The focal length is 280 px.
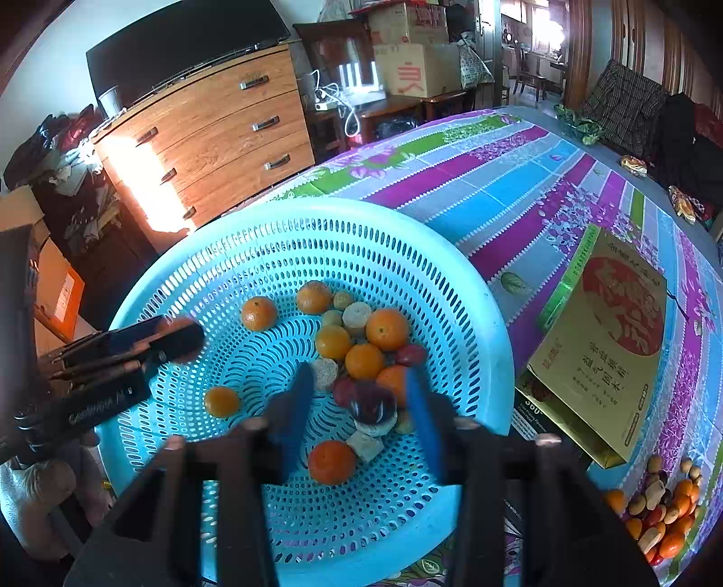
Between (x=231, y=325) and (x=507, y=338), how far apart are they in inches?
11.48

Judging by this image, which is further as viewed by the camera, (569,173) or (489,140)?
(489,140)

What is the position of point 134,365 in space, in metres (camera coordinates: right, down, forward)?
(-0.110, 0.032, 0.098)

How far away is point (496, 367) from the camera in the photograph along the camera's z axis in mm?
160

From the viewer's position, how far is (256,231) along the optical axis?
28.4 cm

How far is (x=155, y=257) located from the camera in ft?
2.852

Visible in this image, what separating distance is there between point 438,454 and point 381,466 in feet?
0.564

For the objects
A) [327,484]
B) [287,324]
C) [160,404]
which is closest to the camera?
[327,484]

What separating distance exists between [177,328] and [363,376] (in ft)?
0.537

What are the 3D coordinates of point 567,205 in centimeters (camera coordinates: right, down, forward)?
(40.7, -18.7, 41.7)

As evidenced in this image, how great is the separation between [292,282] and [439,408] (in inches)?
10.41

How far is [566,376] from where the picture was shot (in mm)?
144

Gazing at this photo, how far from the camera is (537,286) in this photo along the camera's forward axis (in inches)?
12.65

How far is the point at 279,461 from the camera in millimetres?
61

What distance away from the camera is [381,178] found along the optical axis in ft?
1.573

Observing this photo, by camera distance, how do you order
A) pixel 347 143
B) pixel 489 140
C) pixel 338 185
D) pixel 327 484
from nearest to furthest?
pixel 327 484 → pixel 338 185 → pixel 489 140 → pixel 347 143

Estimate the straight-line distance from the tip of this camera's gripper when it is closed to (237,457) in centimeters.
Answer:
7.9

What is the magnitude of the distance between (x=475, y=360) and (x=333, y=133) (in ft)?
4.278

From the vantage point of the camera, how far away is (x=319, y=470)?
188 mm

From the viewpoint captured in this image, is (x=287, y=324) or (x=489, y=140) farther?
(x=489, y=140)

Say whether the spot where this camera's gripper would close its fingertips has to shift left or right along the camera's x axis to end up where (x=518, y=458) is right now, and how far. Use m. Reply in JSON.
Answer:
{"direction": "right", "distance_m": 0.043}

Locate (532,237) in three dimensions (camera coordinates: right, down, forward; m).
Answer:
(0.270, -0.098, 0.372)

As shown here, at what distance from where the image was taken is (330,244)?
0.302 meters

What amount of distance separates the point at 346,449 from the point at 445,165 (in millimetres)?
523

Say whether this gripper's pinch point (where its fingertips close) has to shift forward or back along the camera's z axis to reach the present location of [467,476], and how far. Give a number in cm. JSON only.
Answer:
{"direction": "back", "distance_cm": 7.5}

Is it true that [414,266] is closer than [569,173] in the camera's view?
Yes

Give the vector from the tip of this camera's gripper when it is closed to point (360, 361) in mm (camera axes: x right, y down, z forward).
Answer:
(-3, 20, 121)
